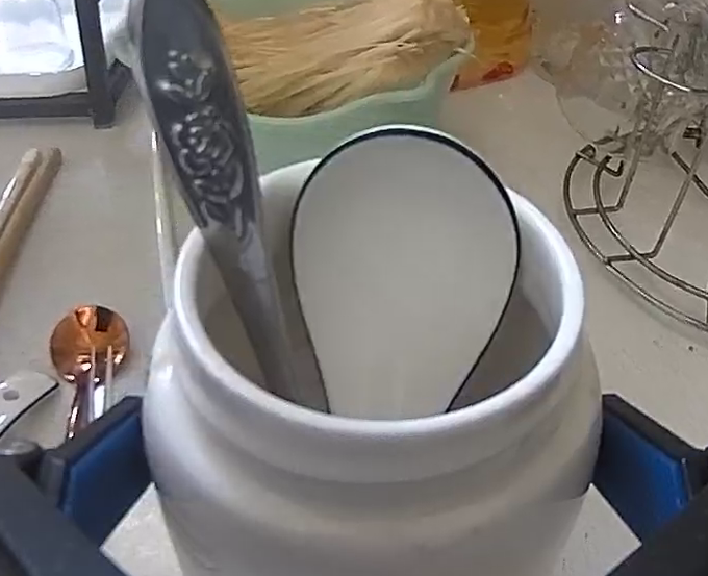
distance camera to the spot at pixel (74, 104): 39.5 centimetres
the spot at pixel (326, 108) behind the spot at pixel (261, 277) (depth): 18.9 centimetres
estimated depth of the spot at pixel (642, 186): 36.1 centimetres
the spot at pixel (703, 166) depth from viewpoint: 37.2 centimetres
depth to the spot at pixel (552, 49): 44.4 centimetres
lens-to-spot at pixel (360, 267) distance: 12.8 centimetres
